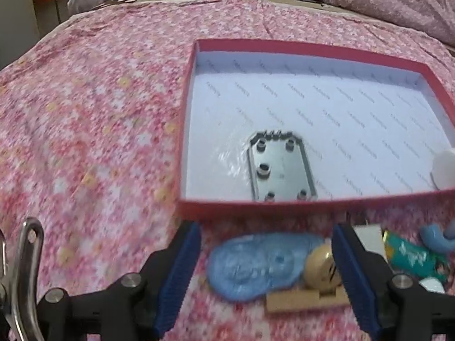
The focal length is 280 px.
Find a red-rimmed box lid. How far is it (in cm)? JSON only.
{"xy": [323, 52], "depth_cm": 28.5}
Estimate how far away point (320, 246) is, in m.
0.16
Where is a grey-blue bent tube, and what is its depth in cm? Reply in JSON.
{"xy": [451, 234], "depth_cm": 18.3}
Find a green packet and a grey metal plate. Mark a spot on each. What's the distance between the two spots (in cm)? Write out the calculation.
Green packet: pixel (416, 255), depth ≈ 17.5 cm
Grey metal plate: pixel (281, 168), depth ≈ 20.9 cm
Gap in the image plane ≈ 11.9 cm
Depth gap = 20.9 - 17.5 = 3.4 cm
Straight-line distance = √(gap in the image plane² + depth gap²) = √(11.9² + 3.4²) = 12.4 cm
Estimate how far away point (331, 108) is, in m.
0.26
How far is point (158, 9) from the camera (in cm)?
44.3
